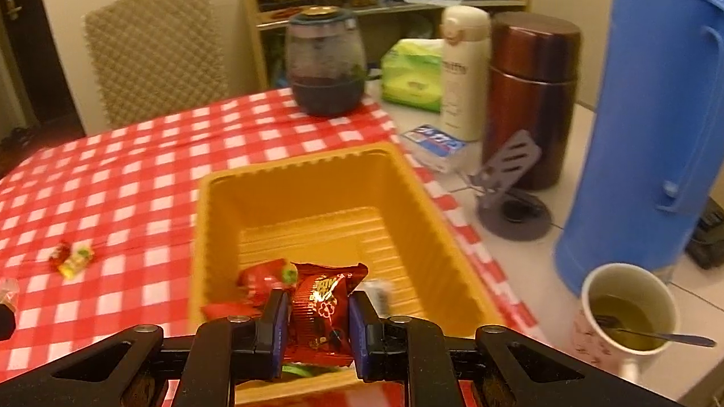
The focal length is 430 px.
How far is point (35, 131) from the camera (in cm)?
275.9
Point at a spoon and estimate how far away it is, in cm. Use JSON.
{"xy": [610, 322], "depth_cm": 27.2}
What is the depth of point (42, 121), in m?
2.91
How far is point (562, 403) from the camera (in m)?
0.06
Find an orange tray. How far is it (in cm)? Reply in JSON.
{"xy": [354, 204], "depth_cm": 47.6}
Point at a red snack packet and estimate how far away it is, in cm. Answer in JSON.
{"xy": [319, 320], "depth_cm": 13.3}
